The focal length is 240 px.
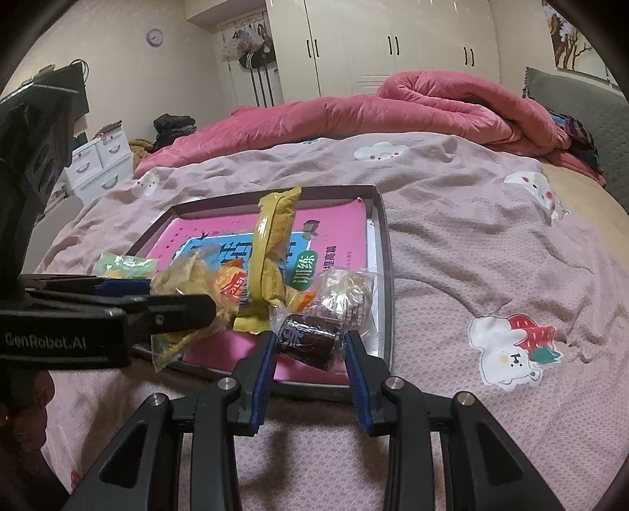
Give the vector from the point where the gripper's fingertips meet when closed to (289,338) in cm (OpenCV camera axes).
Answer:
(-1.1, -0.6, -1.8)

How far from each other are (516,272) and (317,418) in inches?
8.17

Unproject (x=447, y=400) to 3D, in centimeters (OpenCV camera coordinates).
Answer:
(5.0, 4.6, 6.9)

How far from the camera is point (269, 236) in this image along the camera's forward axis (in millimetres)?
152

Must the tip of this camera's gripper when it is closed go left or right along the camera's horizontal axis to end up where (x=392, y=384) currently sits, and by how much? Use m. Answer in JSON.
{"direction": "right", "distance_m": 0.027}

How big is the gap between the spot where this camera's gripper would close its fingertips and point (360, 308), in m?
0.03

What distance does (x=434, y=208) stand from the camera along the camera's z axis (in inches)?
8.55

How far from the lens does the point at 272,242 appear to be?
152mm

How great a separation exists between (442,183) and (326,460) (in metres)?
0.32

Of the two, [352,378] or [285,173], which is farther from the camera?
[285,173]

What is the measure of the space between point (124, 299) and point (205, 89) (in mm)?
3275

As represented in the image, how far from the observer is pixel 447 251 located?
0.622 ft

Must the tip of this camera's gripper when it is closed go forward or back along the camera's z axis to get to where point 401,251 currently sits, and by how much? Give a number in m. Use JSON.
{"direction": "forward", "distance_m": 0.080}

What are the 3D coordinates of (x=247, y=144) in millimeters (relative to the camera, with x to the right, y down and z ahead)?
(-181, -370, 594)

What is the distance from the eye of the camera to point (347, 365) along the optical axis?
100 millimetres

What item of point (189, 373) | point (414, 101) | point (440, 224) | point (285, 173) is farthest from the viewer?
point (414, 101)

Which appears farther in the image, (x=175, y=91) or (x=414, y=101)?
(x=175, y=91)

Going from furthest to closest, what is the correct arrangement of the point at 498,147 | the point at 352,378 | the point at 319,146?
the point at 498,147 → the point at 319,146 → the point at 352,378

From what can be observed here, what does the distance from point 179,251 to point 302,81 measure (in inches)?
100.11

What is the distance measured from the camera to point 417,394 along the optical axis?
6.9 cm

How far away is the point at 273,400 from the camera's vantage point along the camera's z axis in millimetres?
135

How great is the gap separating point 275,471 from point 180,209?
0.35 m

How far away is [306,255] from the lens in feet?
0.75

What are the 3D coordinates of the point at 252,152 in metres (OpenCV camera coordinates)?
(-0.122, -0.255, 0.447)

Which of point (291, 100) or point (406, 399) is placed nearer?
point (406, 399)

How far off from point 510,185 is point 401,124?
0.42 m

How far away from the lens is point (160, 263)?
0.26 metres
